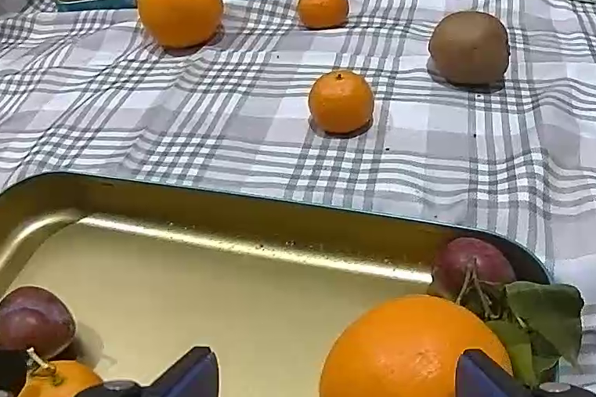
If the gripper traveled in a straight line from the camera to each object, which trip would be shorter, the small mandarin located at <59, 383> or the kiwi? the small mandarin
Someone says the small mandarin located at <59, 383> is farther from the camera than the kiwi. Are they right? no
If the robot finishes with the plum and moves on to the small mandarin located at <59, 383>, is its sideways motion in the image to the left or right? left
If the plum is nudged a bit to the right in the camera view, does the horizontal gap between it and the small mandarin located at <59, 383> shrink? no
Would taping a card over the left half of the image leave the kiwi mostly uncovered? yes
A rope from the camera is just long enough to reach the large orange located at <407, 384>. Would it reach the plum too? no
